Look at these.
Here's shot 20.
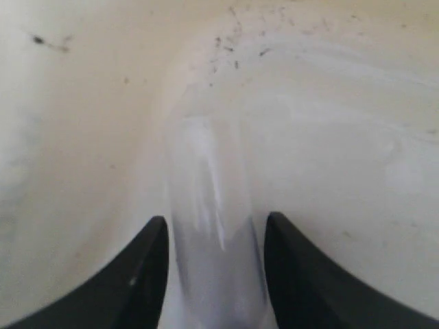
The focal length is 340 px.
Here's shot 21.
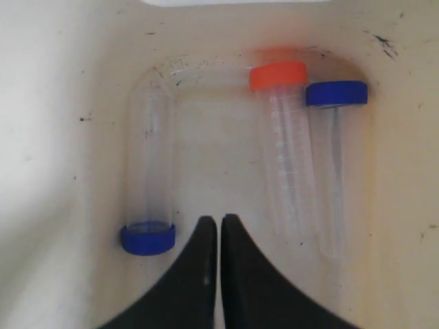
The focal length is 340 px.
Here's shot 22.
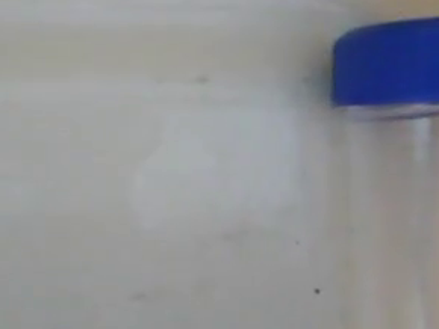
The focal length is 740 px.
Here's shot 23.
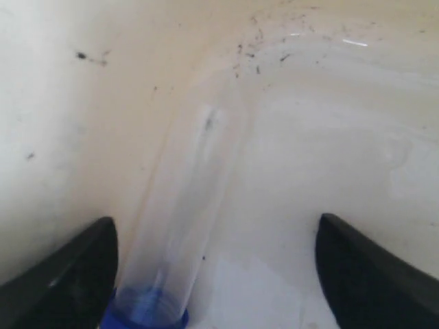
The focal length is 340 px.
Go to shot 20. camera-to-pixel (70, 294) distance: 7 cm
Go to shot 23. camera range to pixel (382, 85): 11 cm
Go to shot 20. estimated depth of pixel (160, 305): 10 cm
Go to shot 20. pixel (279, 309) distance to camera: 10 cm
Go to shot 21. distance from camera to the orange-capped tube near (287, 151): 22 cm
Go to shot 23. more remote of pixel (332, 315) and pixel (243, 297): pixel (243, 297)
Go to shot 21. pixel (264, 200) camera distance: 22 cm
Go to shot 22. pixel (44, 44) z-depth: 14 cm
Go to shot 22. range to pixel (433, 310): 15 cm
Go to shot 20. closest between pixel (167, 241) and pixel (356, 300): pixel (356, 300)
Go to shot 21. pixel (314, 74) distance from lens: 21 cm
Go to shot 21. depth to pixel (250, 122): 22 cm
